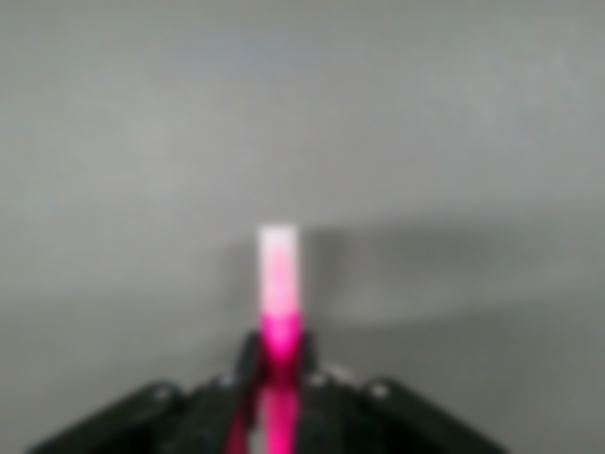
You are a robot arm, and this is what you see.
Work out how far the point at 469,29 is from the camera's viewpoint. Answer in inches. about 7.0 inches
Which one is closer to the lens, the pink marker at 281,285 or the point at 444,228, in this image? the pink marker at 281,285
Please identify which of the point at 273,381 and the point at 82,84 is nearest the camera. the point at 273,381
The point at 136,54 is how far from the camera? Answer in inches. about 6.9 inches
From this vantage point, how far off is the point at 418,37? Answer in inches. about 7.0 inches
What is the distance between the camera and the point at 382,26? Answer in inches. about 7.0 inches
